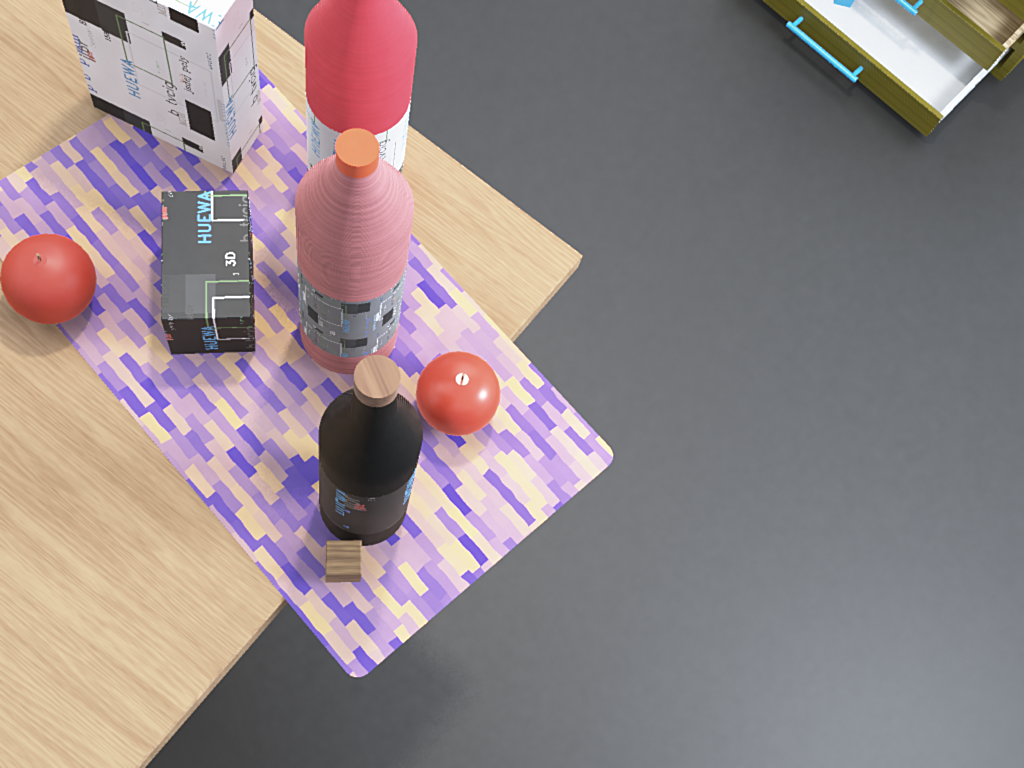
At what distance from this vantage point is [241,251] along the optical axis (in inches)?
42.02

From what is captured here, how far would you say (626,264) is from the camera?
2156 millimetres

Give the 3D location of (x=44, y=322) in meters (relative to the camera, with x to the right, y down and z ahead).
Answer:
(-0.401, -0.053, 1.069)

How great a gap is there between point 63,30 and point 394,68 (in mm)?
434

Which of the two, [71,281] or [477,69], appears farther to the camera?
[477,69]

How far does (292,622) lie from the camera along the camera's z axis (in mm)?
1857

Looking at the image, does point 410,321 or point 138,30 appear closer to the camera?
point 138,30

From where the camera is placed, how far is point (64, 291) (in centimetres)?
104.8

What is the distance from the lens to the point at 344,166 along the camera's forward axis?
33.44 inches

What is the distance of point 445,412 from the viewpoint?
1061 millimetres

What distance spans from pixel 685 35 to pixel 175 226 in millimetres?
1518

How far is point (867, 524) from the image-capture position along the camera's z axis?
204.4 centimetres

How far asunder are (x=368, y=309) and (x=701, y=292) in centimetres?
124.6

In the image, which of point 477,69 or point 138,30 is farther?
point 477,69

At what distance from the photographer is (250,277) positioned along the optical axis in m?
1.07

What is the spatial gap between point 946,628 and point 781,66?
1.07 m

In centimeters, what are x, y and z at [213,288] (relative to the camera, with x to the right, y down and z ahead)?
(-25.2, -8.1, 105.1)

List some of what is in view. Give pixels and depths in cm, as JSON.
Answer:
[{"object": "block", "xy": [343, 560], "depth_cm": 103.0}, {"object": "bottle", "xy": [351, 253], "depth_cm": 90.4}]
